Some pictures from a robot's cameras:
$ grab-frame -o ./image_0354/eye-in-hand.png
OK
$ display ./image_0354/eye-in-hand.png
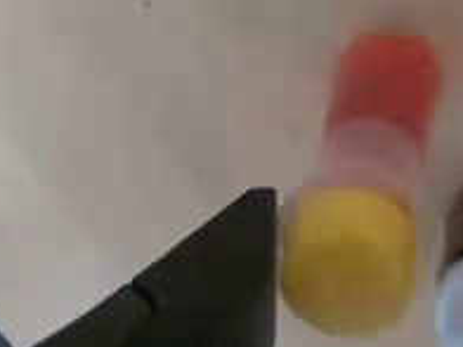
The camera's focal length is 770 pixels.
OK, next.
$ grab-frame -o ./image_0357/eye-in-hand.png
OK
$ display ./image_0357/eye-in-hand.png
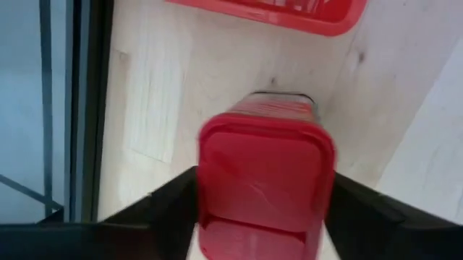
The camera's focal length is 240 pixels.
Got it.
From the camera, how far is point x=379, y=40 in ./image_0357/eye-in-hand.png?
4.9 inches.
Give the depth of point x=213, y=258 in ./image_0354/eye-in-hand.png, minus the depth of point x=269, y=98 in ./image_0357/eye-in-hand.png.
-1.9 inches.
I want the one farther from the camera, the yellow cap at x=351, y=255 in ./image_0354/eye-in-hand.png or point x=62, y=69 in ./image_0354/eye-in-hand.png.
Point x=62, y=69 in ./image_0354/eye-in-hand.png.
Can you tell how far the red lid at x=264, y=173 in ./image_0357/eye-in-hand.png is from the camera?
3.0 inches.
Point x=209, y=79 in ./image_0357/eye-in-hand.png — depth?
6.2 inches.
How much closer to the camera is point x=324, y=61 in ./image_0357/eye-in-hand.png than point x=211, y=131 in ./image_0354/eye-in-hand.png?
1.2 inches.
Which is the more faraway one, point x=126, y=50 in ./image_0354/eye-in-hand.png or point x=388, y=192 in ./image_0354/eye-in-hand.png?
Point x=126, y=50 in ./image_0354/eye-in-hand.png.
